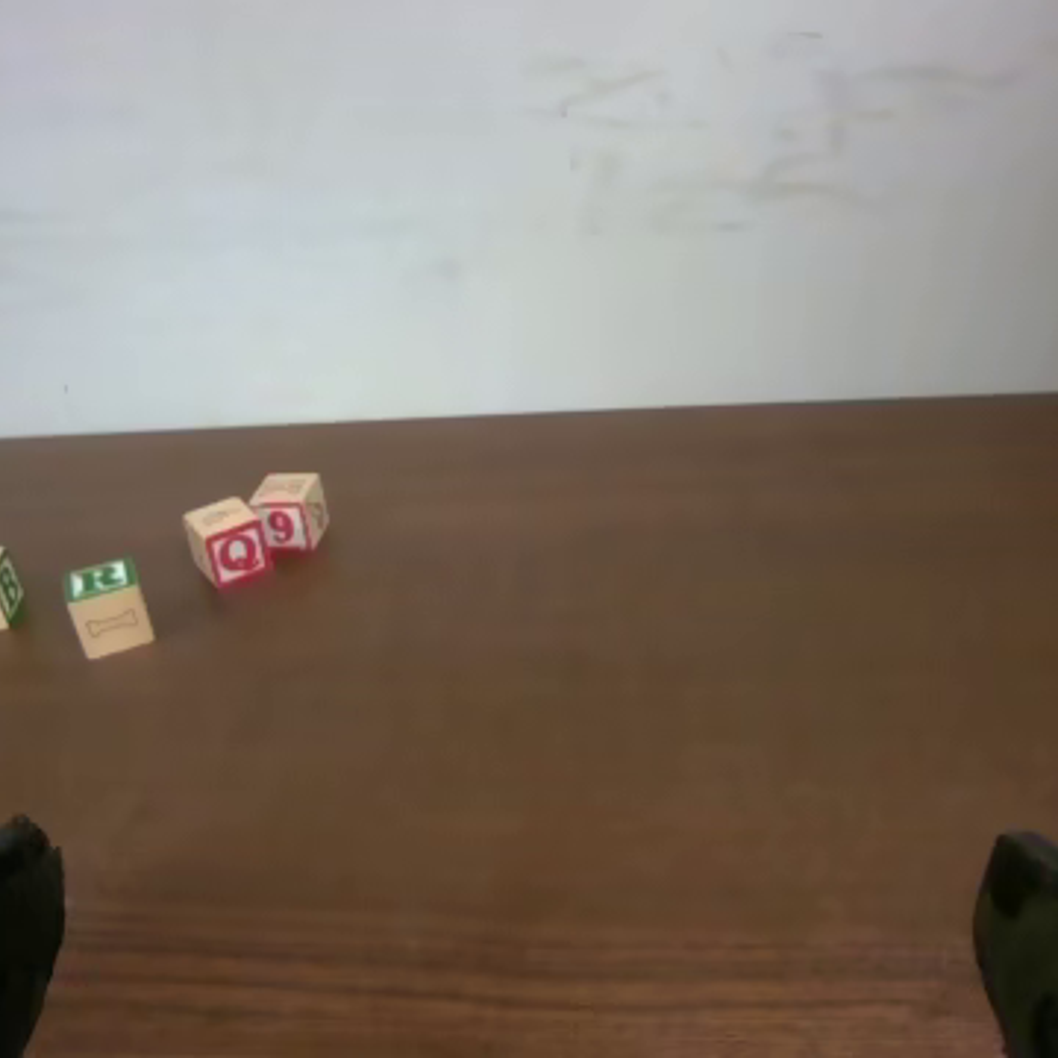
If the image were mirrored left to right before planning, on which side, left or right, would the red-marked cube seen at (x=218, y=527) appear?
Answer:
right
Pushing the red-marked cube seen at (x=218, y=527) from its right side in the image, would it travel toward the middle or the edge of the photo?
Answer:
the edge
